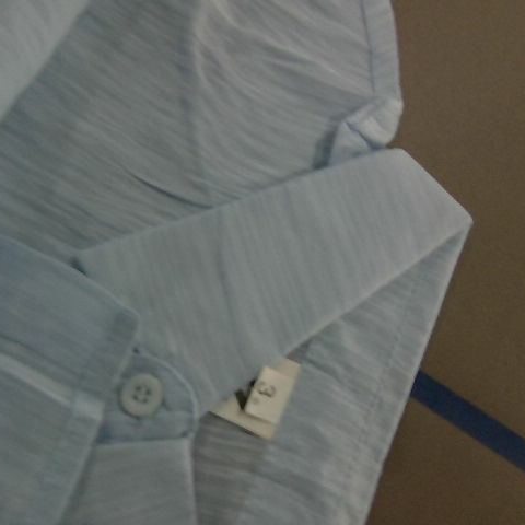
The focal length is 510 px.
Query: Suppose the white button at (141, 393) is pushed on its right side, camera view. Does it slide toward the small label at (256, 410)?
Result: no
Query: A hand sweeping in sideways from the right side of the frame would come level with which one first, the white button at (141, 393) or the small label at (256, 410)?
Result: the small label
